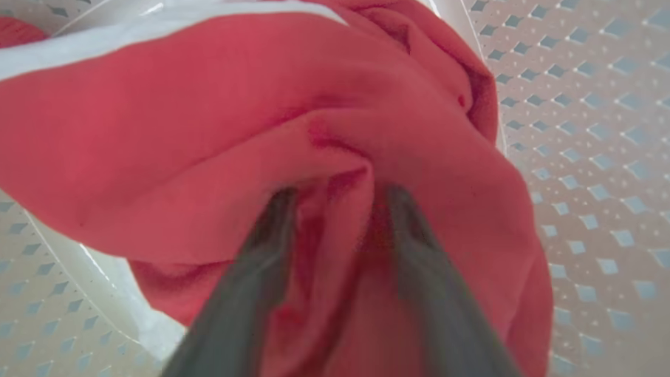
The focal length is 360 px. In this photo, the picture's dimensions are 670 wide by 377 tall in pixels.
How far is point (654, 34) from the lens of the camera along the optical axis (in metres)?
0.106

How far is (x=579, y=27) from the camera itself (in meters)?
0.131

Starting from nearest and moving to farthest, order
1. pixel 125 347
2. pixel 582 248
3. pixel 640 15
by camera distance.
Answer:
pixel 640 15 → pixel 582 248 → pixel 125 347

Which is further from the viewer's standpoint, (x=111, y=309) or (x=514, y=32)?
(x=111, y=309)

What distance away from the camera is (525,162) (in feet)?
0.641

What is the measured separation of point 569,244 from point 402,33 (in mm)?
125

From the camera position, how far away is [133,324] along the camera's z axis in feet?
0.723

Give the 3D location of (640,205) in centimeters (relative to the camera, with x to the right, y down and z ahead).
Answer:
(11.7, 0.7, 13.3)

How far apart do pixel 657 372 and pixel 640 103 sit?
9.1cm

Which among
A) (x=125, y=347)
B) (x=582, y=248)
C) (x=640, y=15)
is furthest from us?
(x=125, y=347)

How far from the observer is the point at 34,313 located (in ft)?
0.593

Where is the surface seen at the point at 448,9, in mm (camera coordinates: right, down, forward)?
(62, -97, 193)

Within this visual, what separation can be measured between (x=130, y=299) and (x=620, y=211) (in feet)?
0.840

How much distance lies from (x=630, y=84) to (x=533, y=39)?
0.048 meters

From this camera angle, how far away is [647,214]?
13.0 cm

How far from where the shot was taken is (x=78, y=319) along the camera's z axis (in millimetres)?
198

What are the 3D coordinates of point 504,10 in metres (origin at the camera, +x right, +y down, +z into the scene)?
(0.079, -0.084, 0.165)

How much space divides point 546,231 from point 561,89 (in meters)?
0.069

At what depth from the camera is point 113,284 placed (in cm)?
22.0

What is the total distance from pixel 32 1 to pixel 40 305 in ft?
0.468

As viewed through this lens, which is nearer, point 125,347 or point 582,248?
point 582,248

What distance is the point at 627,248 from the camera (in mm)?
138

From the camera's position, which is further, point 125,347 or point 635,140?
point 125,347
